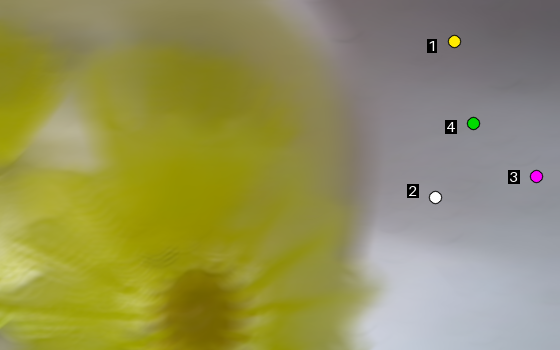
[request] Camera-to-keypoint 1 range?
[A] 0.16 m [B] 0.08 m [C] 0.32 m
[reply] [A] 0.16 m
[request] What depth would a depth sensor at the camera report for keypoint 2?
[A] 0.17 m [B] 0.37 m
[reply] [A] 0.17 m
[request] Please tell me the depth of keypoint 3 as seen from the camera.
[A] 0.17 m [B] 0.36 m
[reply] [A] 0.17 m
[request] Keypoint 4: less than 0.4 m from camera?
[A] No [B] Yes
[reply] [B] Yes
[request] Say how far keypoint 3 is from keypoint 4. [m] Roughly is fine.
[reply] 0.03 m
